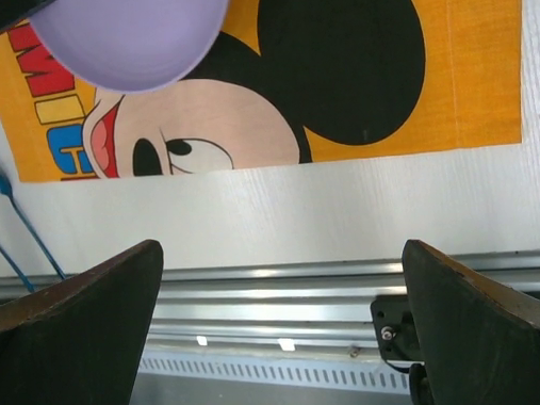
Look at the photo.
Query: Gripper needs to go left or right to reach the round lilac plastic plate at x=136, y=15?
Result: left
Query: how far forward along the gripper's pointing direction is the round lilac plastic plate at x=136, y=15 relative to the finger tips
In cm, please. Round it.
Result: 27
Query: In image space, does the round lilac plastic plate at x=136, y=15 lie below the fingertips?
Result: no
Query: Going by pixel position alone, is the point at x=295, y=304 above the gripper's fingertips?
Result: no
